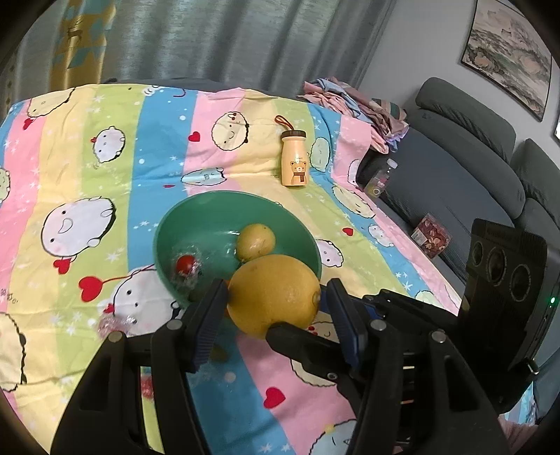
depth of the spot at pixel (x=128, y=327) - 188 millimeters.
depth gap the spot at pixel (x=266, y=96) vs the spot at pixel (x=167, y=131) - 97 millimeters.
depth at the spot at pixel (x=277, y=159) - 547 millimeters.
